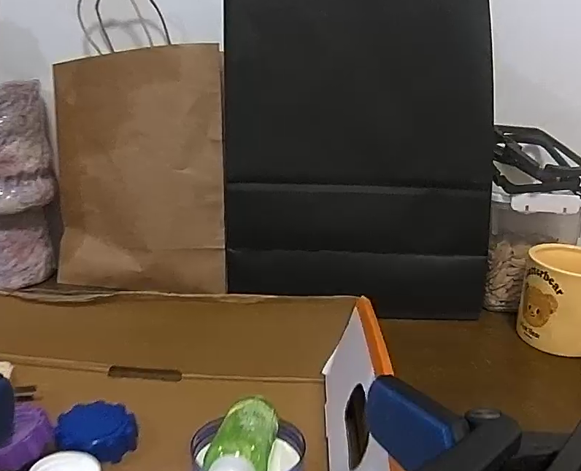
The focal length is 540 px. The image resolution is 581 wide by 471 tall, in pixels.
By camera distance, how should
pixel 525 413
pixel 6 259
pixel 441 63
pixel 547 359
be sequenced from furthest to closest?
pixel 6 259 → pixel 441 63 → pixel 547 359 → pixel 525 413

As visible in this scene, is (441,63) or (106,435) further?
(441,63)

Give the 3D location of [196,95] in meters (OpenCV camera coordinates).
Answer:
(-0.095, -0.147, 0.547)

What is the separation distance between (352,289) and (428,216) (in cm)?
10.3

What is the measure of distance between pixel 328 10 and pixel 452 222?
0.744 feet

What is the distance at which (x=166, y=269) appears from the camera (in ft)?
1.866

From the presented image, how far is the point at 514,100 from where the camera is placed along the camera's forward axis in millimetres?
578

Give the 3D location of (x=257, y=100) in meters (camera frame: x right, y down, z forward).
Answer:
(-0.029, -0.126, 0.495)

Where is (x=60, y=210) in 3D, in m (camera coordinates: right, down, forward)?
(-0.287, -0.033, 0.637)

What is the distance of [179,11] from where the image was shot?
0.579 m

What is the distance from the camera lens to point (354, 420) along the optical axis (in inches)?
11.59

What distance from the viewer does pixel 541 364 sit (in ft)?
1.403

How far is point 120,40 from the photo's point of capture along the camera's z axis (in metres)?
0.591

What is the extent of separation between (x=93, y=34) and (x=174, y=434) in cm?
48.1

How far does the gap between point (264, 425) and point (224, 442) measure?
0.035 m

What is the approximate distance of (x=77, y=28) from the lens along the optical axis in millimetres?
591

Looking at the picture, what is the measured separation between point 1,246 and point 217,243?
252 millimetres

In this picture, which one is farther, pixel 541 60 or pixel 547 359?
pixel 541 60

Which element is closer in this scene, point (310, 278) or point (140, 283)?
point (310, 278)

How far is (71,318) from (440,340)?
0.323 metres

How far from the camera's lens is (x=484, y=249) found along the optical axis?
19.83 inches

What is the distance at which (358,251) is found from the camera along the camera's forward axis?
1.692 feet

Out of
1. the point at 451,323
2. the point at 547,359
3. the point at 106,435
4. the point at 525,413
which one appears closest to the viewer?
the point at 106,435
